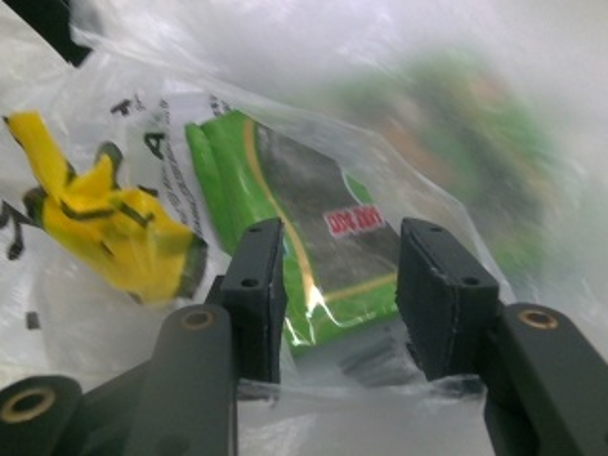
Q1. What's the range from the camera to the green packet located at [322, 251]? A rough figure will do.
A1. 14 cm

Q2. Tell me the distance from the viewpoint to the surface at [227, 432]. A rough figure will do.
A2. 5 cm

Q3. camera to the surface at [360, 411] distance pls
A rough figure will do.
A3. 11 cm

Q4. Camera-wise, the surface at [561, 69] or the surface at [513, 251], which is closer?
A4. the surface at [513, 251]

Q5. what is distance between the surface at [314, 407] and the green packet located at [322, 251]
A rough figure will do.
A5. 5 cm

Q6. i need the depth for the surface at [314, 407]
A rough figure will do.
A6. 11 cm

